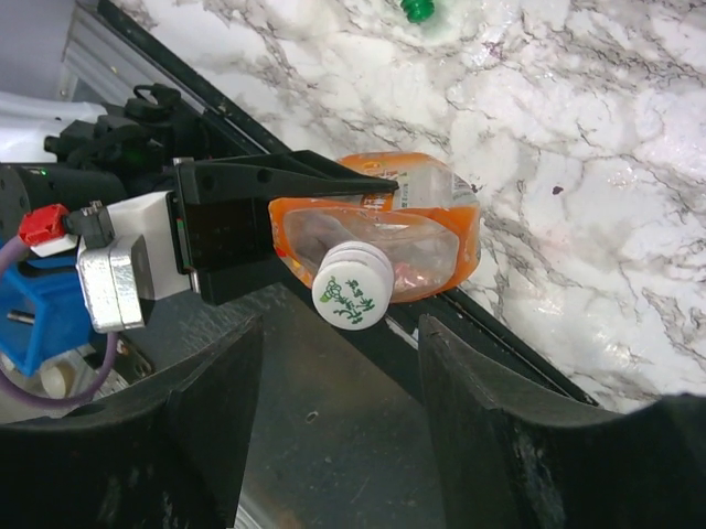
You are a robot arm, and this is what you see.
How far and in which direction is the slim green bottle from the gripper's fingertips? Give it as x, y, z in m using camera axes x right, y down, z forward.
0.062, -0.258, 0.258
